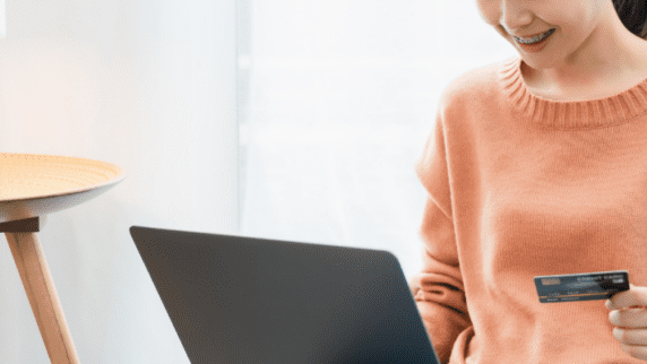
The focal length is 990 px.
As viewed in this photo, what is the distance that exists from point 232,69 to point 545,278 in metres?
0.95

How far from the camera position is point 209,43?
1.63 meters

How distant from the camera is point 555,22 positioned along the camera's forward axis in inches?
37.8

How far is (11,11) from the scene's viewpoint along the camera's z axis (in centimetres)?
165

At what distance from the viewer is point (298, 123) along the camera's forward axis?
170cm

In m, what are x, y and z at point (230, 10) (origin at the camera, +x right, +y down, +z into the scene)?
(-0.15, -0.28, 1.64)

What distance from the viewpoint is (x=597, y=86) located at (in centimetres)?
101

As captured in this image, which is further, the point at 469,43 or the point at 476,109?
the point at 469,43

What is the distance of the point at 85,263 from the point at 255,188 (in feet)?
1.02

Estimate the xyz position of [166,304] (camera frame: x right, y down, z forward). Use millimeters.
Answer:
(-143, 112, 910)

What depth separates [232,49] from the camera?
5.39ft

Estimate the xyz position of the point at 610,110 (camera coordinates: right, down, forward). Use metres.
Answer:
(0.29, -0.07, 0.99)

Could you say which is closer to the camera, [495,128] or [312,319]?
[312,319]

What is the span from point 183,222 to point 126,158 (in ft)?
0.46

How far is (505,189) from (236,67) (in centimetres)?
73

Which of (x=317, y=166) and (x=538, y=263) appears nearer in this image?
(x=538, y=263)

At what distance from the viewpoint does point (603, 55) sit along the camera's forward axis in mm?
1025

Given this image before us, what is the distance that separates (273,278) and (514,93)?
411 mm

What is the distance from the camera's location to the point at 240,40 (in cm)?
172

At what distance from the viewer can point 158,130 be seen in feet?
5.37

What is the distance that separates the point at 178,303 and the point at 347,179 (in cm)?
83

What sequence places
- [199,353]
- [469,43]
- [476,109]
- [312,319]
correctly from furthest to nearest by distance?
[469,43], [476,109], [199,353], [312,319]

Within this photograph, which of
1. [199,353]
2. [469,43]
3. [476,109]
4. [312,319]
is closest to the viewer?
[312,319]
